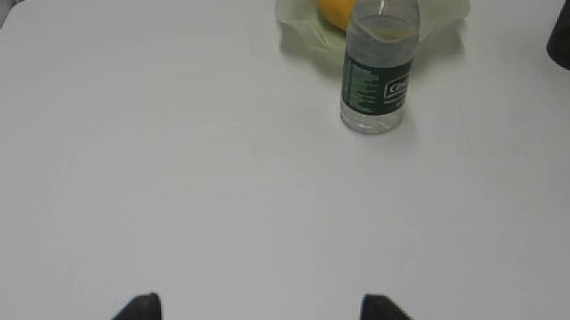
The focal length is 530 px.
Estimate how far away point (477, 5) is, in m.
0.63
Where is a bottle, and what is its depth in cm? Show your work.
Location: (384, 21)
Opposite edges: (346, 37), (415, 44)
Size in the image = √((415 - 346)² + (44 - 37)²) = 69 px
Physical size ≈ 5.6 cm
Distance = focal length · physical size / size in the image = 530 · 5.6 / 69 = 43.0 cm
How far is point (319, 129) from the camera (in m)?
0.51
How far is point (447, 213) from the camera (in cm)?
43.4
